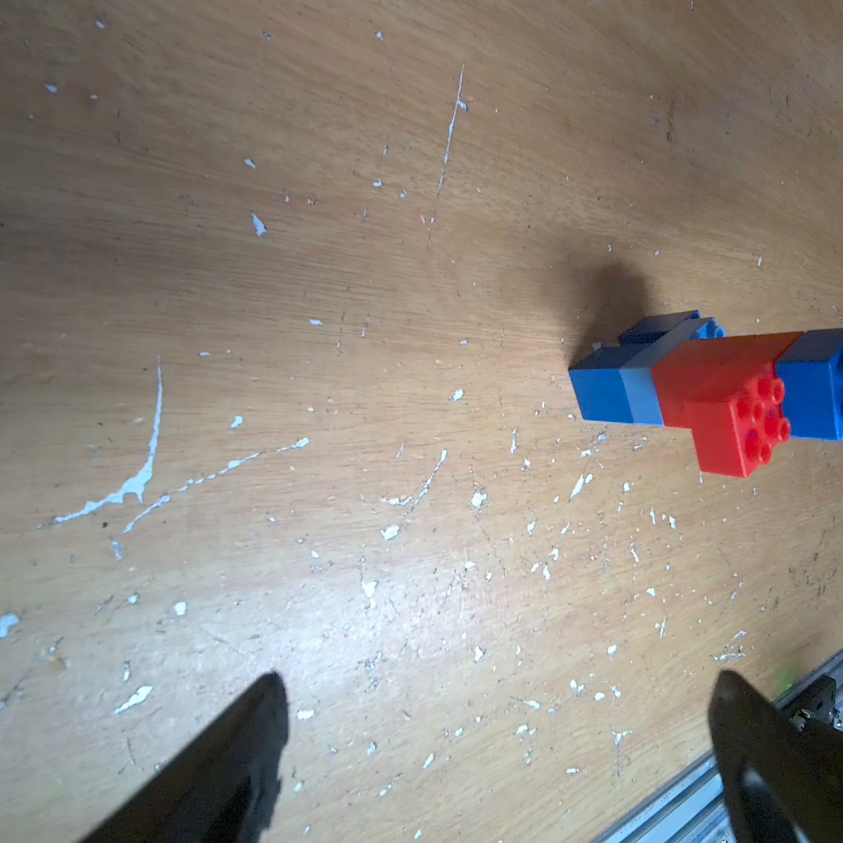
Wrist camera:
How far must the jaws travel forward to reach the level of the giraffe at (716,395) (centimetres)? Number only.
11.2
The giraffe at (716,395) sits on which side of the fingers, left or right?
right
